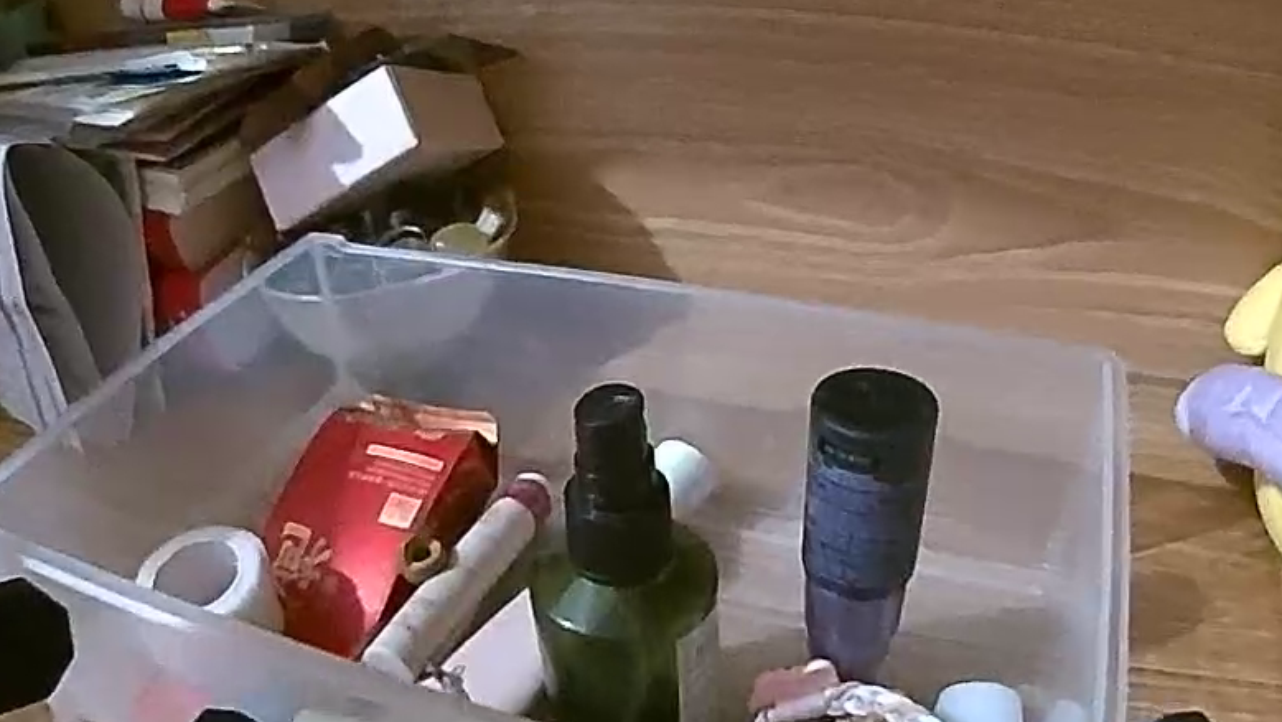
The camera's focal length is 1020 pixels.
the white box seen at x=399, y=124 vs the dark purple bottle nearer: the dark purple bottle
